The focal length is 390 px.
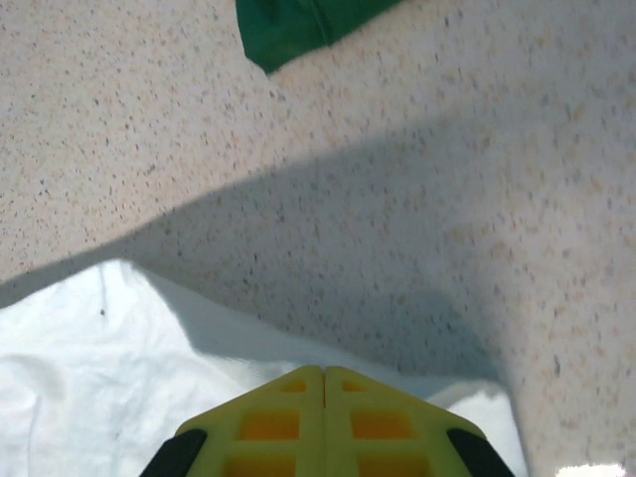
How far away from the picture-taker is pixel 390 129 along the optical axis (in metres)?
0.200

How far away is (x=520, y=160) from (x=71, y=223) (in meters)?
0.295

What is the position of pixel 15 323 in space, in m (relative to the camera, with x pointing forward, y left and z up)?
(0.268, 0.212, -0.056)

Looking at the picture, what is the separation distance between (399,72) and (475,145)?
2.15 inches

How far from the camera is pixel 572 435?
0.167m

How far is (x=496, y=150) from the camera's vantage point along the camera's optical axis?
0.595 feet

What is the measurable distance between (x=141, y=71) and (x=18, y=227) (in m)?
0.162

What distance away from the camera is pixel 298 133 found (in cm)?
21.8

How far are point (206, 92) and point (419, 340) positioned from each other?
0.633 feet

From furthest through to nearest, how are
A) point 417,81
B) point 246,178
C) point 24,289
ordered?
1. point 24,289
2. point 246,178
3. point 417,81

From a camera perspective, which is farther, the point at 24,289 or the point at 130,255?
the point at 24,289

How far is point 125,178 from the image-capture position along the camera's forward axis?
265mm

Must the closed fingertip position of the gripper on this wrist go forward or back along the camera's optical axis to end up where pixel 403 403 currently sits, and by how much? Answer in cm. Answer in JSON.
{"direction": "back", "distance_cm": 2.2}

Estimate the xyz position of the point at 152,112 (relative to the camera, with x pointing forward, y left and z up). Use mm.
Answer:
(258, 111, 86)

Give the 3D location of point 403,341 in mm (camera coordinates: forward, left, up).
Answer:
(194, -42, -49)

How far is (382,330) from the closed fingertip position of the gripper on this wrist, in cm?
11.0

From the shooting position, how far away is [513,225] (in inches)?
6.99

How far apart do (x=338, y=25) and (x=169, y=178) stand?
139 millimetres

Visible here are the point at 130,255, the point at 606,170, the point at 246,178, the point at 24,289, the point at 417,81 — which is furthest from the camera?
the point at 24,289

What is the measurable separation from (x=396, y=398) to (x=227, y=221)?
0.181m

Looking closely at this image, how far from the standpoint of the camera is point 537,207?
0.572ft

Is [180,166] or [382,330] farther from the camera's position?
[180,166]

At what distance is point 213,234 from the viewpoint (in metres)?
0.237

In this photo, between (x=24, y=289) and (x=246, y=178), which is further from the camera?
(x=24, y=289)

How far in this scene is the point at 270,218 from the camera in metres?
0.223

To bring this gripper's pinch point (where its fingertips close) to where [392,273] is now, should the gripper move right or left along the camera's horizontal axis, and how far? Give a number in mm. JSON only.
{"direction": "right", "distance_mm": 35}

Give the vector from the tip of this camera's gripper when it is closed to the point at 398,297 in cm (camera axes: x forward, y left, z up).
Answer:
(10.3, -3.9, 0.7)
